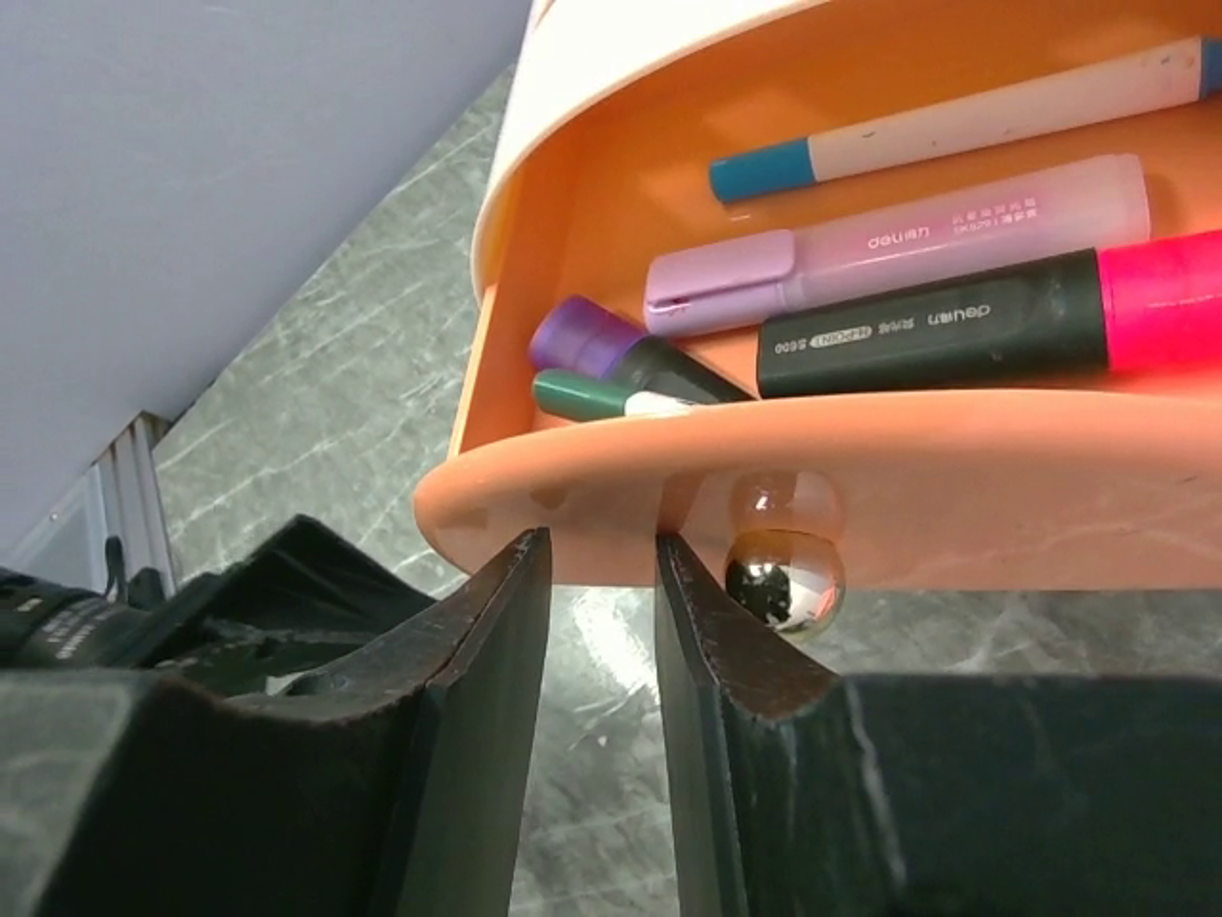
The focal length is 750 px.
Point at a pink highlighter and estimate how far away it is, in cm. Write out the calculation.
Location: (1079, 205)
Endpoints: (646, 300), (1145, 193)
Apparent size = sqrt((1145 - 646)**2 + (300 - 193)**2) = 510 px
Actual size ~ 11.4 cm
Distance = focal length * actual size / apparent size = 750 * 11.4 / 510 = 16.8 cm
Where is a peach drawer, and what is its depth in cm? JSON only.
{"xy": [1062, 482], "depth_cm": 9.8}
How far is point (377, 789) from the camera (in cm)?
5.2
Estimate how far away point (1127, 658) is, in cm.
28.2
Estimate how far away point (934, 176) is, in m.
0.190
